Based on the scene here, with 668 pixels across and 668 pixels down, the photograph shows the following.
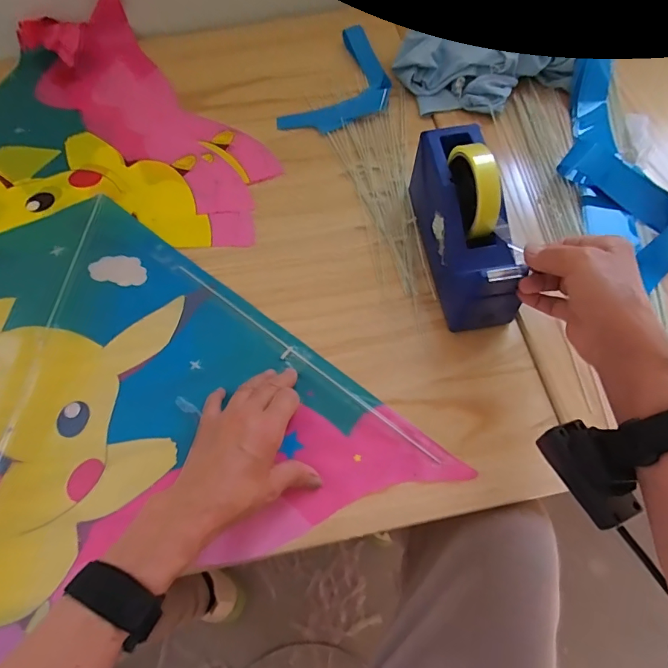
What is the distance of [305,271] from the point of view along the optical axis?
0.522m

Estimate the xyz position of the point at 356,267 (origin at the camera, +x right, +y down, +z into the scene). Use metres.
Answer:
(0.026, -0.078, 0.518)

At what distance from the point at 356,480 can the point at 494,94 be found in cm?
52.4

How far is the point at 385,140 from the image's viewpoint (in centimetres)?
58.9

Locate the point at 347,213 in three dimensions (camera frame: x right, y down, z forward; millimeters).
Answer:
(16, -149, 547)

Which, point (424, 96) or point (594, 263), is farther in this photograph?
point (424, 96)

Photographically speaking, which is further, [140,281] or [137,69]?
[137,69]

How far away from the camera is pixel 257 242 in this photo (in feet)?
1.783

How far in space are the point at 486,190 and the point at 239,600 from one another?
31.16 inches

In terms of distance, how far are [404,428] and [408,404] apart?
0.025 m

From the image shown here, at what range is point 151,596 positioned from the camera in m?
0.283

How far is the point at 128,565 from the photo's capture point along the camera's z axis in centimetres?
29.0

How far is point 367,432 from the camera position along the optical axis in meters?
0.439

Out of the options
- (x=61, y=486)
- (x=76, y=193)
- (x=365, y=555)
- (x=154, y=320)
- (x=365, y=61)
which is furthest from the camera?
(x=365, y=555)

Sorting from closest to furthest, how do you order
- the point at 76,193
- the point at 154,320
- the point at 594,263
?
the point at 594,263
the point at 154,320
the point at 76,193

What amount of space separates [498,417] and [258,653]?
0.680 m

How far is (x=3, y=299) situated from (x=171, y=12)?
0.667m

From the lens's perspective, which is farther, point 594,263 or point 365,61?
point 365,61

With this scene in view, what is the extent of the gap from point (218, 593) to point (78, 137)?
2.416ft

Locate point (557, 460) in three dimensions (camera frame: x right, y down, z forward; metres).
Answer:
(0.158, 0.089, 0.313)

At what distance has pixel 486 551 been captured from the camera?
38.1 cm

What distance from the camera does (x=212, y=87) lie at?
2.100ft

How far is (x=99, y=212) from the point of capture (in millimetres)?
561
